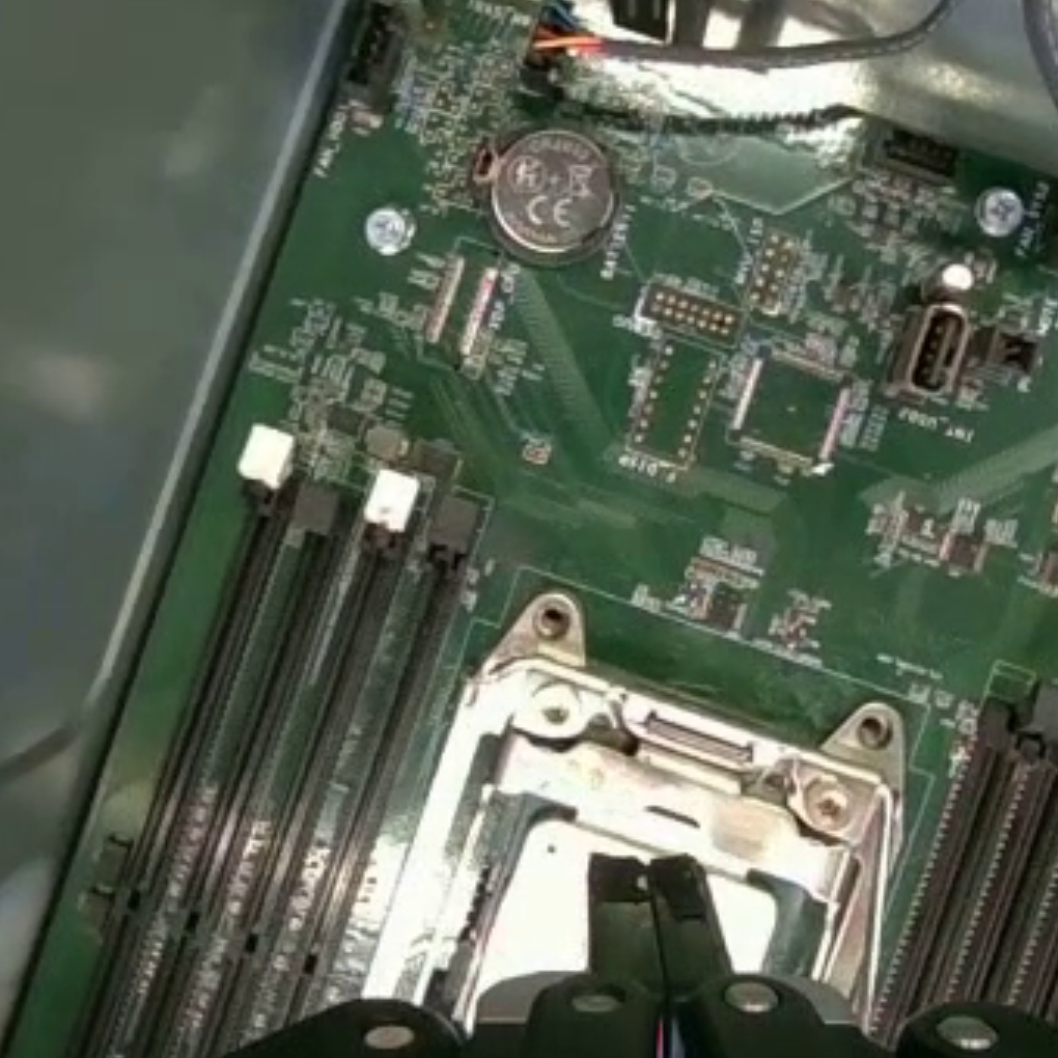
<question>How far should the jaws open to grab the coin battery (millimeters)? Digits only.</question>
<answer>21</answer>
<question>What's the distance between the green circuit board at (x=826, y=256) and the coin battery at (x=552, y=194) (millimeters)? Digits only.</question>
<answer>46</answer>
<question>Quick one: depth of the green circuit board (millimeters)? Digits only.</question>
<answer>203</answer>
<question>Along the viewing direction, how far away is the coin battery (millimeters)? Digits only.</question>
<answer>198</answer>
